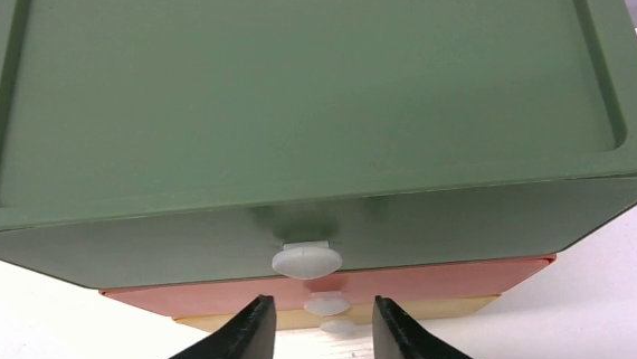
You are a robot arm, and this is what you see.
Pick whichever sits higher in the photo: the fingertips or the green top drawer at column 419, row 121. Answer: the green top drawer at column 419, row 121
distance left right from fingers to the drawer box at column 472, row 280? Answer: 6.6 centimeters to the right
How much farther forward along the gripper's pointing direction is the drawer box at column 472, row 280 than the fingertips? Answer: ~3.4 centimeters
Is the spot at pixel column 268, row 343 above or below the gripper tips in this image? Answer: below
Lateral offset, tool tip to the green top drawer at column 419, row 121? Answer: 2.5 centimeters to the right
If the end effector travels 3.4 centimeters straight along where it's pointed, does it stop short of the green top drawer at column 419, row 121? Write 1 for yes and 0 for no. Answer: 0
